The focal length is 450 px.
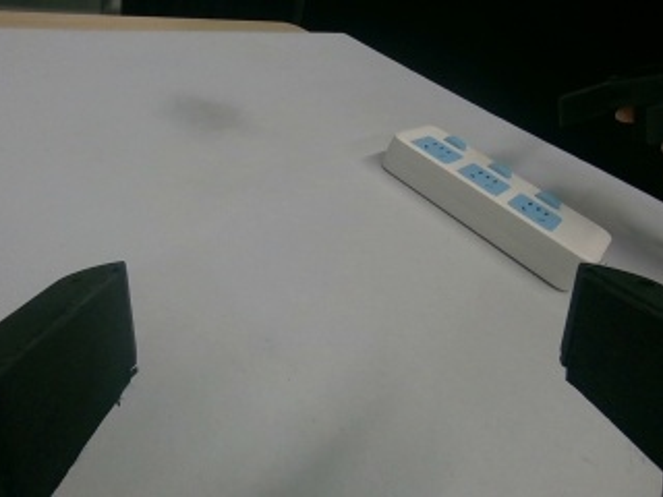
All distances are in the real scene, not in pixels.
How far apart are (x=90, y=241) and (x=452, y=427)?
0.603 feet

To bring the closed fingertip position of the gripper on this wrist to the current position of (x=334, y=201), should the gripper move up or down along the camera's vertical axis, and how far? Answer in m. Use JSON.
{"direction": "up", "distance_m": 0.039}

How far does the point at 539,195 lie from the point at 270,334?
24.9 centimetres

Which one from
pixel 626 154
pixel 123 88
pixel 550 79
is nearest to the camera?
pixel 123 88

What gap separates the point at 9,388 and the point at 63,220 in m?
0.183

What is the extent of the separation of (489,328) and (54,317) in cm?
23.4

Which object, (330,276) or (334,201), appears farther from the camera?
(334,201)

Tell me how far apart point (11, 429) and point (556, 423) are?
0.751ft

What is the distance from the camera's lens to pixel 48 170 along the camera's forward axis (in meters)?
0.230

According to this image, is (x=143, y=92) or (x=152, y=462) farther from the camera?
(x=143, y=92)

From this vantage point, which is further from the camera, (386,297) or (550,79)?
(550,79)

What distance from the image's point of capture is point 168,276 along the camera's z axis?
20.5 centimetres

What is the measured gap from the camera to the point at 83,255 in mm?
197

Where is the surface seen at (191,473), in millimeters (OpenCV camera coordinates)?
(-46, 74, 145)

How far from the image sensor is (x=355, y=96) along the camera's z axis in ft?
1.538

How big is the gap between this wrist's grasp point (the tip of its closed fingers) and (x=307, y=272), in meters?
0.127

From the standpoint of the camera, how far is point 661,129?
0.291 metres

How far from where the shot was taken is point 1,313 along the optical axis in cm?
16.3

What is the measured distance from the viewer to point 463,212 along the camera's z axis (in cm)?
33.0

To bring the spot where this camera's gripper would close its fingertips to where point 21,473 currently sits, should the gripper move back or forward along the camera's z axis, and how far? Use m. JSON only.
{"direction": "back", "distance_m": 0.059}

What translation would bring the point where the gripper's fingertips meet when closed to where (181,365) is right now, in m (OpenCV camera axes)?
(-0.062, 0.038, 0.059)

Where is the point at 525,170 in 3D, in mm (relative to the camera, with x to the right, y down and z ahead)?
(194, -78, 461)

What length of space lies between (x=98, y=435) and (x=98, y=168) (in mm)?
158

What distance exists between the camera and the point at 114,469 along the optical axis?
138 mm

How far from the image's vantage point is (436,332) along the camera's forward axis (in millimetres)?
237

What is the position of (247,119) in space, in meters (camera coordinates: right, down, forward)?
(-0.066, -0.102, 0.351)

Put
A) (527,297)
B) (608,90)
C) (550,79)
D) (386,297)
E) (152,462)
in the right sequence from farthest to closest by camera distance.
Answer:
(550,79) → (608,90) → (527,297) → (386,297) → (152,462)
